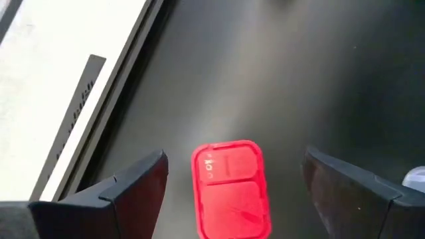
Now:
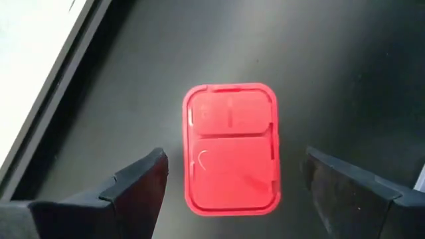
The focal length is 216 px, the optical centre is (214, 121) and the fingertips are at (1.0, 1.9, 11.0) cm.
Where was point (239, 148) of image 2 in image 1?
[236, 191]
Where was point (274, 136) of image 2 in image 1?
[261, 180]
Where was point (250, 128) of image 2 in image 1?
[242, 175]
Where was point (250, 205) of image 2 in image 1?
[247, 235]
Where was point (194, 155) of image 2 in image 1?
[203, 199]
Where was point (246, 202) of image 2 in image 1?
[244, 233]
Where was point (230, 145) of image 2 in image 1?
[228, 189]
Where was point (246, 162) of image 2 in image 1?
[242, 201]
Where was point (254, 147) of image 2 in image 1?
[247, 189]
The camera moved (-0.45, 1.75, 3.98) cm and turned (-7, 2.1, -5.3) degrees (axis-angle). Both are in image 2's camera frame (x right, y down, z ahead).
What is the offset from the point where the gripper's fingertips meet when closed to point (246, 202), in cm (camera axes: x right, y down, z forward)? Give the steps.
Same point in image 1: (244, 233)
Lens distortion: small, but the shift is too small to rely on once the turn is undone
Depth ~ 10.2 cm
Right of the camera = (x - centre x) * depth / focal length = (246 - 214) * 10.2 / 216 = 1.5 cm
Down from the camera = (y - centre y) * depth / focal length = (202 - 121) * 10.2 / 216 = 3.8 cm
Offset = (right, down, depth) - fingertips = (1.5, 3.8, 10.2) - (1.0, 1.9, 11.0) = (0.5, 1.9, -0.8) cm
Would the fingertips close on that exact spot? maybe
